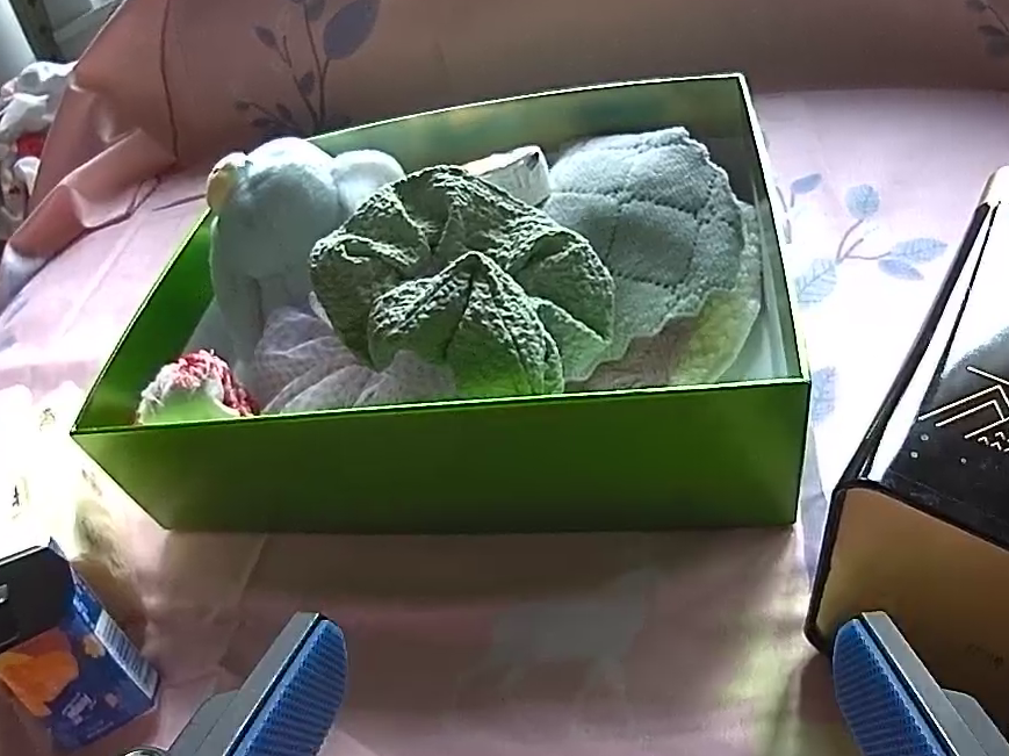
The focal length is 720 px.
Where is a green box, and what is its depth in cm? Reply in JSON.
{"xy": [665, 456], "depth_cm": 20.6}
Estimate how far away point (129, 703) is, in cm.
20.9
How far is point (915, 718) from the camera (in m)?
0.09
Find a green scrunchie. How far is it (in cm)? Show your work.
Pixel: (420, 237)
Opposite edges: (342, 227), (596, 364)
Size in pixels = √((596 - 342)² + (364 - 227)²) = 289 px
Real size ≈ 10.2 cm
Depth = focal length · real size / size in pixels = 720 · 10.2 / 289 = 25.4 cm
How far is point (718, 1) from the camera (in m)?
0.43
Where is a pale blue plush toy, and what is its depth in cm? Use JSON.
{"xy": [279, 195], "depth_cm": 27.4}
